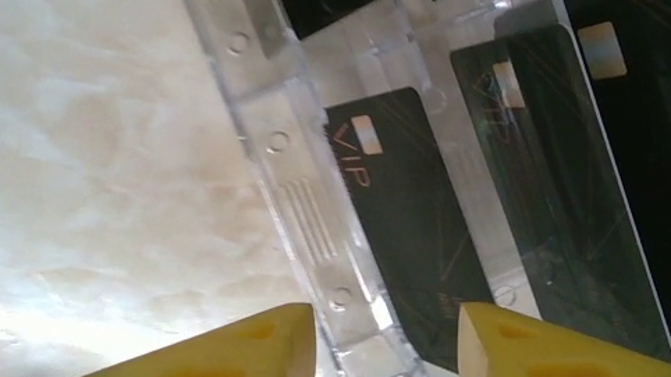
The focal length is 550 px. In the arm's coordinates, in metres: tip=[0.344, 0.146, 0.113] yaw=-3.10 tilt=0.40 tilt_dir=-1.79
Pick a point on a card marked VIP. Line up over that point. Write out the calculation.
Card marked VIP: pixel (404, 228)
Spot straight below the gripper: (360, 228)
Error right in the picture ≈ 0.011 m
Error up in the picture ≈ 0.004 m
Picture right, in the arm's axes = (cos(yaw), sin(yaw)) = (cos(-3.10), sin(-3.10)) = (-0.999, -0.042)
Picture up, in the arm's axes = (-sin(yaw), cos(yaw)) = (0.042, -0.999)
Move = error right * picture right + error up * picture up = 0.011 * (-0.999, -0.042) + 0.004 * (0.042, -0.999) = (-0.011, -0.004) m
Target = tip + move = (0.344, 0.146) + (-0.011, -0.004) = (0.333, 0.142) m
Length of the move = sqrt((-0.011)^2 + (-0.004)^2) = 0.012 m
Lined up before moving (within 0.02 m)? 0.012 < 0.02, so yes
